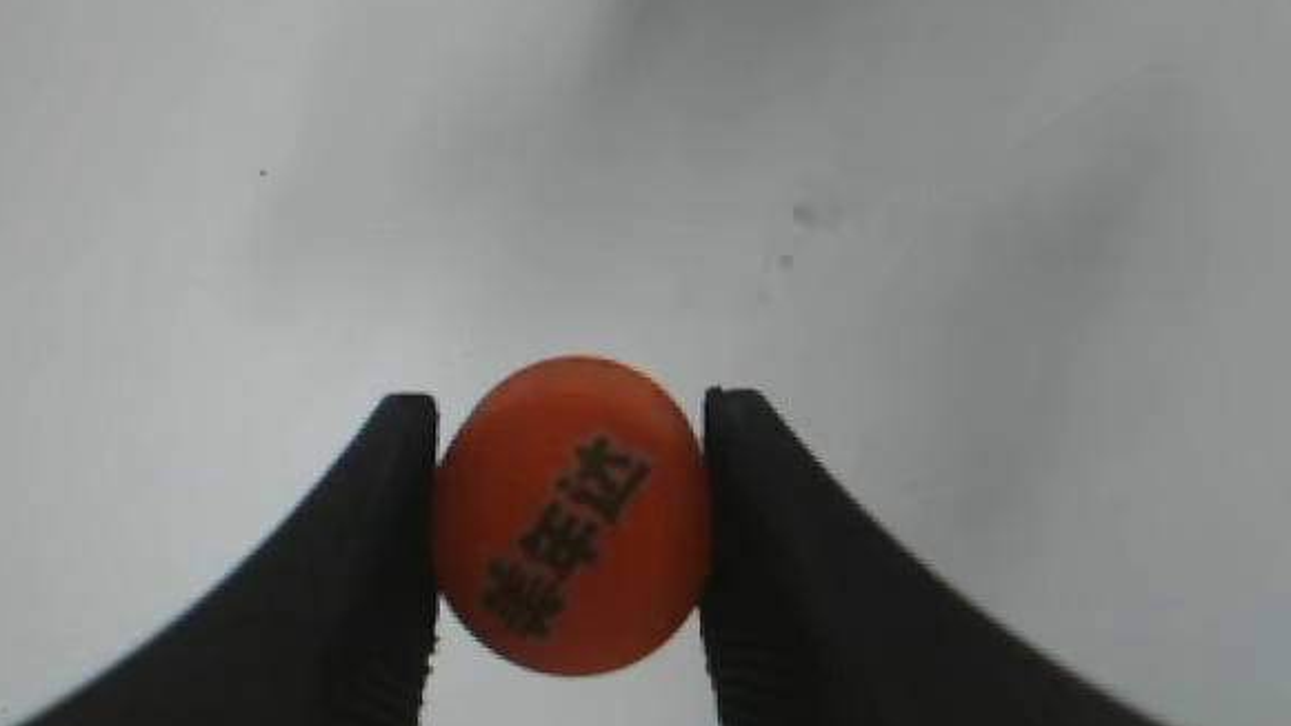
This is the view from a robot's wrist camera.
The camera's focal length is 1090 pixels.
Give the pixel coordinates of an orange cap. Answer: (572, 507)
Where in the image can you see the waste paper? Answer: I'd need a view that shows the waste paper, and this one doesn't.
